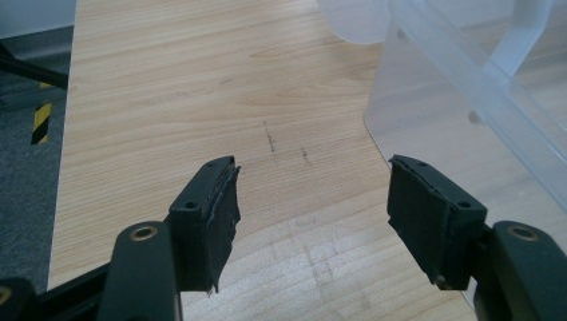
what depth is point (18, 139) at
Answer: 979 mm
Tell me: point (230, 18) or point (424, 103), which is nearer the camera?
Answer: Point (424, 103)
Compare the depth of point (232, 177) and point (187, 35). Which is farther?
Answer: Point (187, 35)
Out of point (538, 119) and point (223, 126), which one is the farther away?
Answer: Point (223, 126)
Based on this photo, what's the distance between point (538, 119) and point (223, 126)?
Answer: 186 mm
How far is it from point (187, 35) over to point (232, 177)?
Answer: 248 mm
